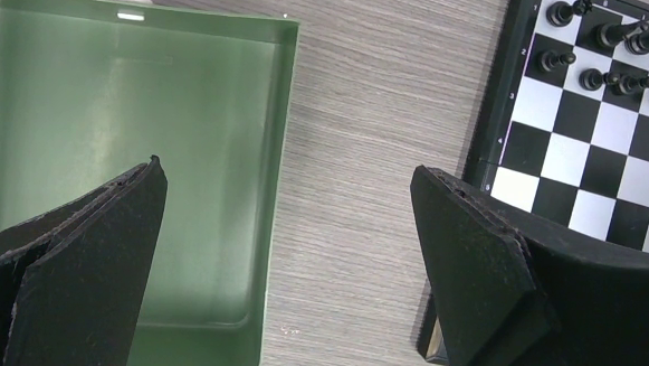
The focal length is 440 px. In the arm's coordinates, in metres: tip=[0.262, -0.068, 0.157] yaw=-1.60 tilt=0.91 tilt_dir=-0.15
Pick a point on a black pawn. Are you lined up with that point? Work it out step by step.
Black pawn: at (561, 12)
Spot straight below the gripper: (259, 157)
Gap right in the image ≈ 0.204 m
Gap up in the image ≈ 0.099 m
Image right, in the arm's axes = (cos(yaw), sin(yaw)) = (cos(-1.60), sin(-1.60)) = (-0.029, -1.000)
Image up, in the arm's axes = (-sin(yaw), cos(yaw)) = (1.000, -0.029)
Move = gap right × image right + gap up × image up = 0.204 × (-0.029, -1.000) + 0.099 × (1.000, -0.029) = (0.093, -0.207) m
New position = tip + move = (0.262, -0.068) + (0.093, -0.207) = (0.355, -0.275) m
Length of the move = √(0.093² + (-0.207)²) = 0.227 m
Lined up (within 0.02 m)? 0.227 ≥ 0.02, so no
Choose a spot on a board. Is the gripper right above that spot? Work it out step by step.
Board: at (561, 150)
Spot straight below the gripper: (259, 157)
Gap right in the image ≈ 0.209 m
Gap up in the image ≈ 0.004 m
Image right, in the arm's axes = (cos(yaw), sin(yaw)) = (cos(-1.60), sin(-1.60)) = (-0.029, -1.000)
Image up, in the arm's axes = (-sin(yaw), cos(yaw)) = (1.000, -0.029)
Move = gap right × image right + gap up × image up = 0.209 × (-0.029, -1.000) + 0.004 × (1.000, -0.029) = (-0.002, -0.209) m
New position = tip + move = (0.262, -0.068) + (-0.002, -0.209) = (0.260, -0.277) m
Length of the move = √((-0.002)² + (-0.209)²) = 0.209 m
Lined up (within 0.02 m)? 0.209 ≥ 0.02, so no
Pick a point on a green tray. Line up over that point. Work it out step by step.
Green tray: at (67, 87)
Spot straight below the gripper: (259, 157)
Gap right in the image ≈ -0.119 m
Gap up in the image ≈ 0.044 m
Image right, in the arm's axes = (cos(yaw), sin(yaw)) = (cos(-1.60), sin(-1.60)) = (-0.029, -1.000)
Image up, in the arm's axes = (-sin(yaw), cos(yaw)) = (1.000, -0.029)
Move = gap right × image right + gap up × image up = -0.119 × (-0.029, -1.000) + 0.044 × (1.000, -0.029) = (0.047, 0.118) m
New position = tip + move = (0.262, -0.068) + (0.047, 0.118) = (0.309, 0.050) m
Length of the move = √(0.047² + 0.118²) = 0.127 m
Lined up already (within 0.02 m)? 0.127 ≥ 0.02, so no
